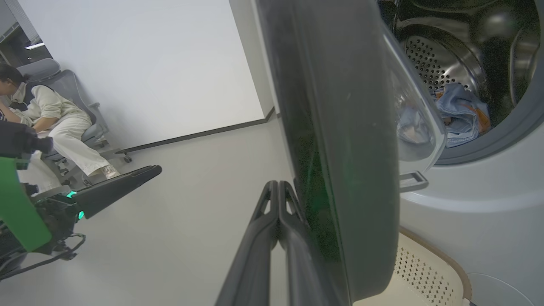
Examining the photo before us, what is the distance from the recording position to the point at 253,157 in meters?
1.180

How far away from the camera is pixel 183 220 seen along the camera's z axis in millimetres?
839

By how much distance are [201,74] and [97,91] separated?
0.960m

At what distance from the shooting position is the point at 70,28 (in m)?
1.399

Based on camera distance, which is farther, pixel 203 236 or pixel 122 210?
pixel 122 210

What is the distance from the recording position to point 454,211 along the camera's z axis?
1.037 ft

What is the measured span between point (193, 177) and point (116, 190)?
969 millimetres

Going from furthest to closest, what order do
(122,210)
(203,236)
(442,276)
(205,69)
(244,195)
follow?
(205,69), (122,210), (244,195), (203,236), (442,276)

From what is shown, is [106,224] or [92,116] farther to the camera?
[92,116]

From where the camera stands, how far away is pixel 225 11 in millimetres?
1220

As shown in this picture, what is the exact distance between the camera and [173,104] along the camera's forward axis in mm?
1609

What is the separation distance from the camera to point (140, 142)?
6.114ft

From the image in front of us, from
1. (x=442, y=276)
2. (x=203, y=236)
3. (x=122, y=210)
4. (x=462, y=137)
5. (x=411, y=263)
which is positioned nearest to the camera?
(x=462, y=137)

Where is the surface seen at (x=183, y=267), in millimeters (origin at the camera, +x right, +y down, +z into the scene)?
(-272, 359, 629)

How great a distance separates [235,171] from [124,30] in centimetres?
124.7

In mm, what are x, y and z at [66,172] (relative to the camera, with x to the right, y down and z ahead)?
(-1591, 161, 1535)

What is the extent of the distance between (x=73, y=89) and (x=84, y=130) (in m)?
0.390

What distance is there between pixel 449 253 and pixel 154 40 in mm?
1763

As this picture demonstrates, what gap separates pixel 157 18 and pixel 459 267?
175.4cm

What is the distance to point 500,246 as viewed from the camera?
27.8 centimetres

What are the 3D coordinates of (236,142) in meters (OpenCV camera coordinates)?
(-0.254, -0.065, 1.485)

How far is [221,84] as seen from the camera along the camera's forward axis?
4.819 feet

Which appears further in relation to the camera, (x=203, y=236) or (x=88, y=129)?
(x=88, y=129)
